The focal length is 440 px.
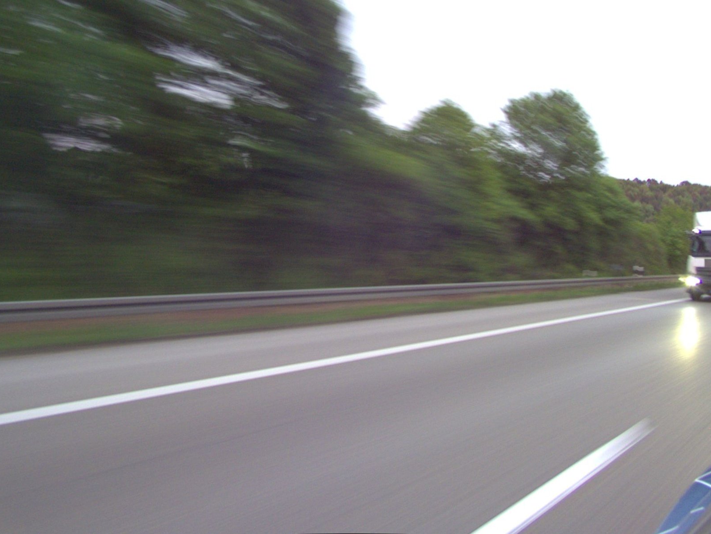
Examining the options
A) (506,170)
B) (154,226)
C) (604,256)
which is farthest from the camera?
(604,256)

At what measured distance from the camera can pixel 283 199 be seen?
14917mm

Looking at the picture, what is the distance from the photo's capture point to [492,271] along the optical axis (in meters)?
21.3

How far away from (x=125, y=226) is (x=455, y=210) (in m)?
13.9

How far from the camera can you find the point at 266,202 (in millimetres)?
15231

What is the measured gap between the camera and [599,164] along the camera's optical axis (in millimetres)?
26952

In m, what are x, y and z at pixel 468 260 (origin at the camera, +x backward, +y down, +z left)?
(-20.75, -0.32, -5.31)

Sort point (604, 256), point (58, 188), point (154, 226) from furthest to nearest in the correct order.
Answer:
point (604, 256) > point (154, 226) > point (58, 188)

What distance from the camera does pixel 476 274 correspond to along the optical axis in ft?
67.6

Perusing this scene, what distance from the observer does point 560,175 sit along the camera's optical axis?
28.5 meters

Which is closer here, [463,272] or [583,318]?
[583,318]

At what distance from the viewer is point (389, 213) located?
17740mm

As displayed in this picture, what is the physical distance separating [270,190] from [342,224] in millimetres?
2981

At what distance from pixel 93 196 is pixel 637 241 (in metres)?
39.7

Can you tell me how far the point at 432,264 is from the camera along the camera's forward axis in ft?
64.5

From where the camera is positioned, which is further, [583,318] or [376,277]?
[376,277]

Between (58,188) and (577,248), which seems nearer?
(58,188)

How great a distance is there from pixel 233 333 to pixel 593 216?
1073 inches

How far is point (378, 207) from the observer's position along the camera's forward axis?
18.5m

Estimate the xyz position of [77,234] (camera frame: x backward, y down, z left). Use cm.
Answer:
(-1300, -91, 819)

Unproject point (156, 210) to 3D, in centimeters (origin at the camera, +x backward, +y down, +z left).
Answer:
(-1392, -172, 630)

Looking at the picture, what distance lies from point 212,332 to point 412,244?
11.9 metres

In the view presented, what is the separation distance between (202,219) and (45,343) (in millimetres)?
6525
